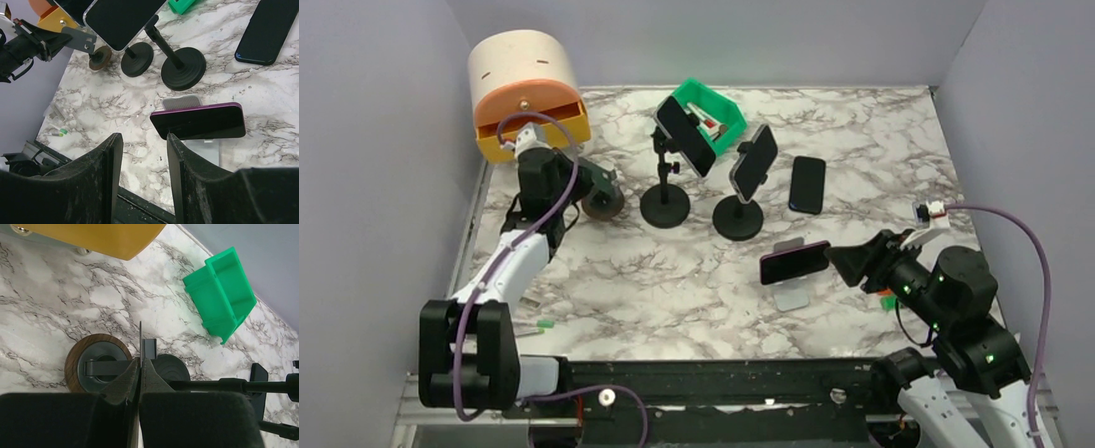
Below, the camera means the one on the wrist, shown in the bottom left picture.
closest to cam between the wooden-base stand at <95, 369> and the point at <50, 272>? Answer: The wooden-base stand at <95, 369>.
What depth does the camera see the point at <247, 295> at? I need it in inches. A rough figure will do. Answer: 17 in.
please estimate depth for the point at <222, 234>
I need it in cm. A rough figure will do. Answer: 45 cm.
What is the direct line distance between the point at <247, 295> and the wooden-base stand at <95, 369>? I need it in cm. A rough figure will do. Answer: 39 cm.
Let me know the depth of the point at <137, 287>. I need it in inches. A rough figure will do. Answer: 13 in.
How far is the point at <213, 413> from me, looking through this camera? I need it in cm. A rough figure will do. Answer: 3 cm.
